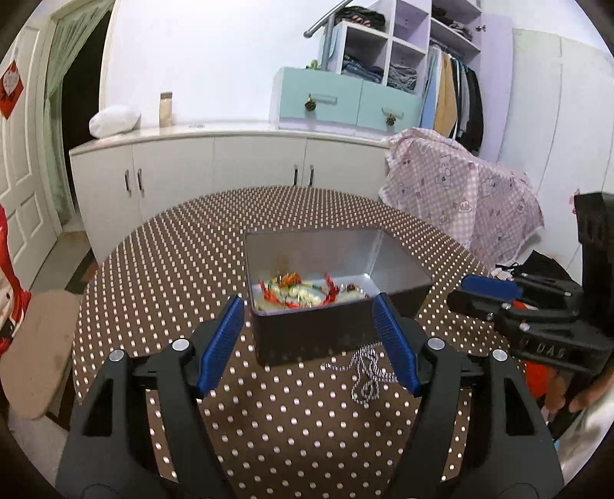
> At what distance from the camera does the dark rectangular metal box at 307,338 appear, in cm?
15.2 cm
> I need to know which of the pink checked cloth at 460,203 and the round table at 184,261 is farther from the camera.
the pink checked cloth
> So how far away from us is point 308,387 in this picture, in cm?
15.1 cm
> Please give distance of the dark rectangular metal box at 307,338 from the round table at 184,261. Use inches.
7.2 in
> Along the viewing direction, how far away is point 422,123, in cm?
103.8 cm
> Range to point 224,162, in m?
0.881 m
